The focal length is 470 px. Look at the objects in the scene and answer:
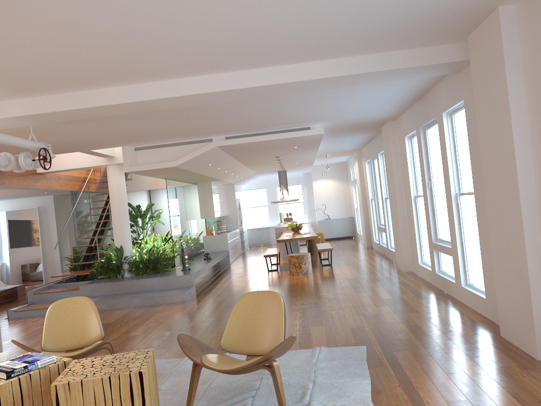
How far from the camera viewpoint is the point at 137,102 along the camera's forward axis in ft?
15.6

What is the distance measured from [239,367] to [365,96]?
4.08 metres

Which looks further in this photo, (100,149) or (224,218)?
(224,218)

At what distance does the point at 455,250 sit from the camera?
582 cm

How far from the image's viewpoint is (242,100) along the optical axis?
5.54m

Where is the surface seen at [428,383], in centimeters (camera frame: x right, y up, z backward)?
(117, -133, -346)

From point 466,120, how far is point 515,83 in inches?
50.6

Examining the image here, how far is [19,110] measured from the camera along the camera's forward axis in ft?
15.7

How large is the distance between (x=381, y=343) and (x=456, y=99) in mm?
2768

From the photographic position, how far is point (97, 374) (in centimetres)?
288

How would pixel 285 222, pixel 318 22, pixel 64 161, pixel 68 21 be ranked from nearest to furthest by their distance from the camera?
pixel 68 21, pixel 318 22, pixel 64 161, pixel 285 222

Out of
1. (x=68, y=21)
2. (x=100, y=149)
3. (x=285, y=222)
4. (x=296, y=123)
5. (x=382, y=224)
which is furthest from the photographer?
(x=285, y=222)

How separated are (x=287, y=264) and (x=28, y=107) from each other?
7445 millimetres

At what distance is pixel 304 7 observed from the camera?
130 inches

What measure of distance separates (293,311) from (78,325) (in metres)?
2.77

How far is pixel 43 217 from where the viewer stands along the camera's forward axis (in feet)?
41.1

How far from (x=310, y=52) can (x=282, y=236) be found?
686 centimetres

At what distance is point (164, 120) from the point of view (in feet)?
20.3

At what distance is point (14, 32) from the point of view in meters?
3.20

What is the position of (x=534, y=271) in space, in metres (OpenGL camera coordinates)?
(2.07, -0.54, -3.67)

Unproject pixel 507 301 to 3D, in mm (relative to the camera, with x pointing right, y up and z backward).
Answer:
(2087, -861, -4117)

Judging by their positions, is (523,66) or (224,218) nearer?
(523,66)

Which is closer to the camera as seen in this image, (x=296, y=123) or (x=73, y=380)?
(x=73, y=380)
